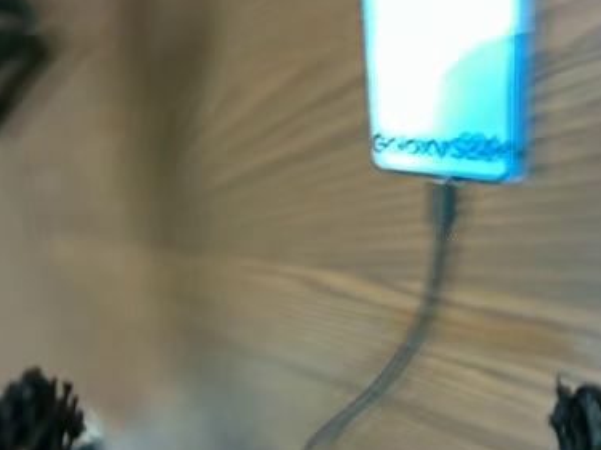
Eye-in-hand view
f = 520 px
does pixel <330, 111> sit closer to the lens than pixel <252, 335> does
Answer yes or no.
Yes.
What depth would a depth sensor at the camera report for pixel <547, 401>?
8.7 in.
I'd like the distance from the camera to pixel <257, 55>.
12.4 in.
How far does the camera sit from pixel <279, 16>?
11.5 in.
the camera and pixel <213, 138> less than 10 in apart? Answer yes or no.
No.
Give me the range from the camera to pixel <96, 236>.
24.9 in.
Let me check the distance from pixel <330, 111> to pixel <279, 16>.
2.5 in.
